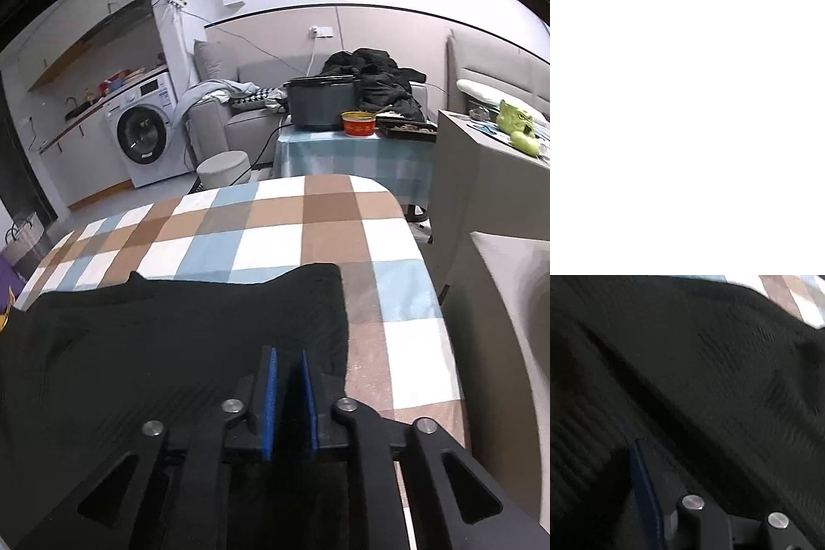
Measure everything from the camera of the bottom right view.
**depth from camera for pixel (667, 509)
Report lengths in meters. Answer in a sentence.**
Pixel (667, 509) lies at roughly 0.084 meters from the camera.

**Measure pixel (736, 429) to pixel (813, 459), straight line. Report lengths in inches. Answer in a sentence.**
Taking depth into account, pixel (736, 429) and pixel (813, 459) are 3.6 inches apart.

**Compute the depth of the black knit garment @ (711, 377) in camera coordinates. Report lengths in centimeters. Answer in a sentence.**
Looking through the camera, the black knit garment @ (711, 377) is about 21.1 centimeters away.

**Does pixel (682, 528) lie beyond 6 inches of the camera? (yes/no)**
No

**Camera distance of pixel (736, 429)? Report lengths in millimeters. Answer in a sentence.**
The range from the camera to pixel (736, 429) is 201 millimeters.

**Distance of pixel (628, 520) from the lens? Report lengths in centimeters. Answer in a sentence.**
In this image, the depth of pixel (628, 520) is roughly 13.5 centimeters.

